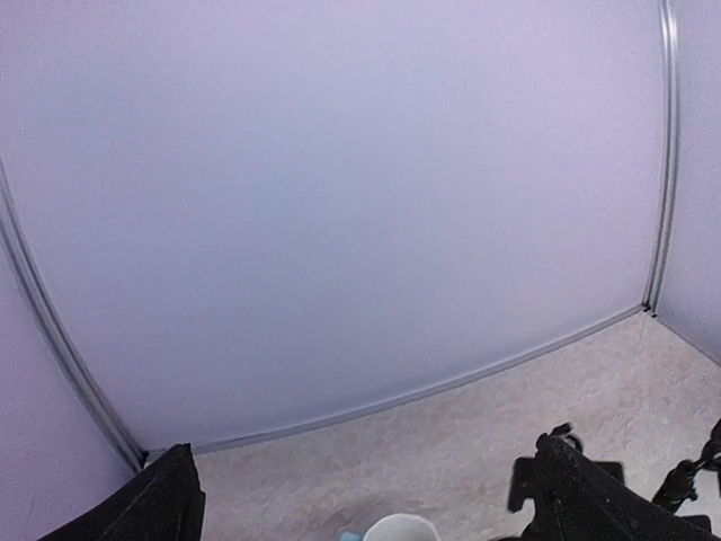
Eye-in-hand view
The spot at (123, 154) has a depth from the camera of 17.6 inches.
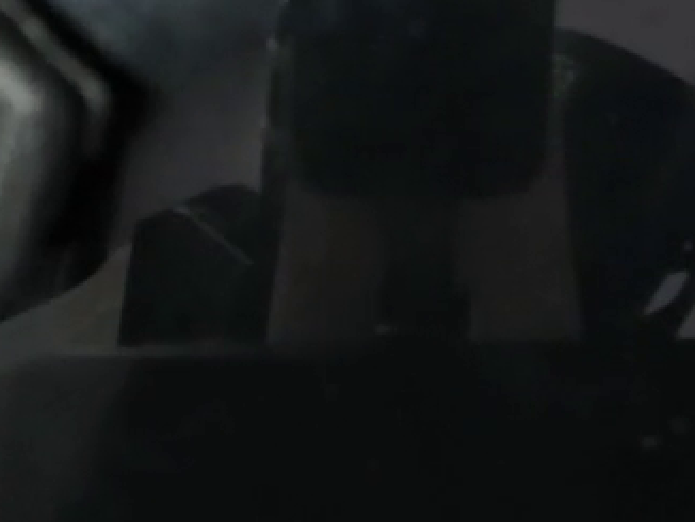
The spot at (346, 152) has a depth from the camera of 2.8 inches.
